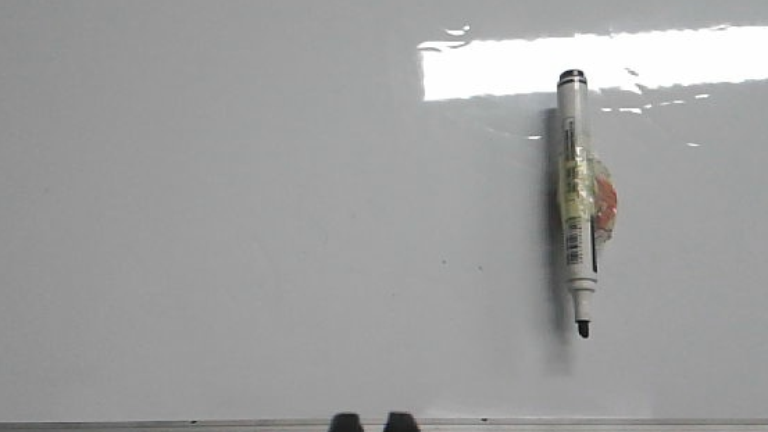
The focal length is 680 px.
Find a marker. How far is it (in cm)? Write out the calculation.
Position in the image: (574, 157)
Edge pixels: (573, 70), (580, 335)
Size in pixels = √((580 - 573)² + (335 - 70)²) = 265 px
True size ≈ 13.4 cm
Distance from the camera = focal length · true size / size in pixels = 680 · 13.4 / 265 = 34.4 cm
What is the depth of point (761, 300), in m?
0.338
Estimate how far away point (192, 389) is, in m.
0.330
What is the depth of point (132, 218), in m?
0.350
